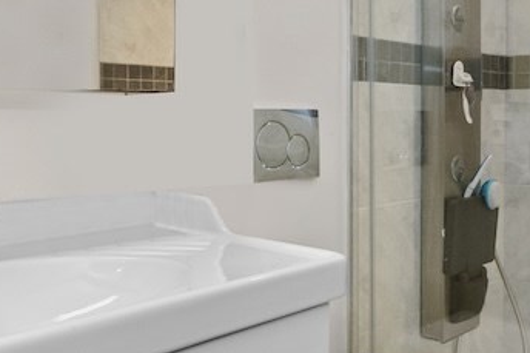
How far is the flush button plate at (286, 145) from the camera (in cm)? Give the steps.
Edge pixels: (286, 108), (286, 180)
Real size ≈ 16.8 cm
Size in pixels = 180 - 108 = 72 px
Focal length ≈ 660 px
Distance from the camera = focal length × real size / size in pixels = 660 × 16.8 / 72 = 154.0 cm
